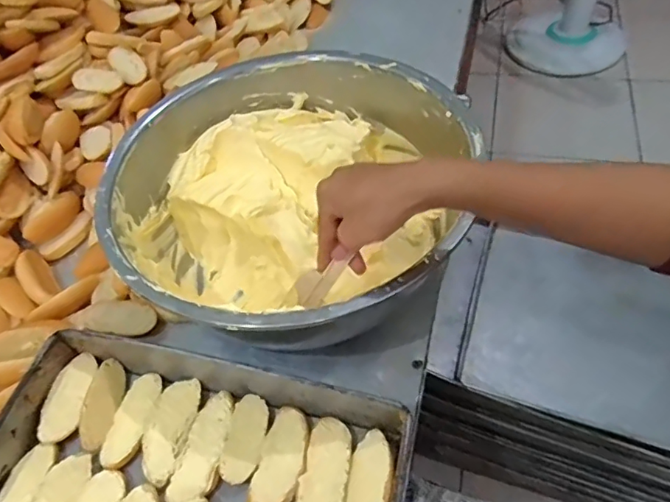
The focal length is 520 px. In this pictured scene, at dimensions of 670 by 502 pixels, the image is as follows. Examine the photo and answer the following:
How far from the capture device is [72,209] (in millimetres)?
672

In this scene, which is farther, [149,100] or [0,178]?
[149,100]

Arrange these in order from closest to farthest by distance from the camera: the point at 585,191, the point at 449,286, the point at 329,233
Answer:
the point at 585,191
the point at 329,233
the point at 449,286

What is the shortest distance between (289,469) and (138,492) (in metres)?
0.135

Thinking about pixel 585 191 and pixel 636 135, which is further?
pixel 636 135

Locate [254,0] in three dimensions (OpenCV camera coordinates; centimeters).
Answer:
(-15.3, -47.4, 96.8)

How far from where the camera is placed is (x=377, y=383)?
52.8cm

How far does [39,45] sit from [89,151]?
211 mm

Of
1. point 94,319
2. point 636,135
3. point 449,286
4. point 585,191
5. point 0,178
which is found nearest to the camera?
point 585,191

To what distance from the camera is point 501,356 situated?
0.794 metres

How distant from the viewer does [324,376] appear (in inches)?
21.06

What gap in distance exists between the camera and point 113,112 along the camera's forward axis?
0.740 m

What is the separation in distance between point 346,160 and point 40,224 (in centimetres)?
40.2

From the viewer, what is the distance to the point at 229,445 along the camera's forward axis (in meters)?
0.472

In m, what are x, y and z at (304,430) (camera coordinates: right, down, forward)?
(-0.029, 0.166, 0.474)

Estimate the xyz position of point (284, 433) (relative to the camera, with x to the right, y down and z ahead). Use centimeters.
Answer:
(-4.7, 16.8, 47.3)

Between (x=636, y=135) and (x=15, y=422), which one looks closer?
(x=15, y=422)

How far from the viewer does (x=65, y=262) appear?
0.648 m

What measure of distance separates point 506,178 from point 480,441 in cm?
57.4

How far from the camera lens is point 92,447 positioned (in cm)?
47.8

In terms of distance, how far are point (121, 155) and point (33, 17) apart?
356mm

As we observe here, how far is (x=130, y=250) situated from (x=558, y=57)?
5.537ft

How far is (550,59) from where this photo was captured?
1.767 metres
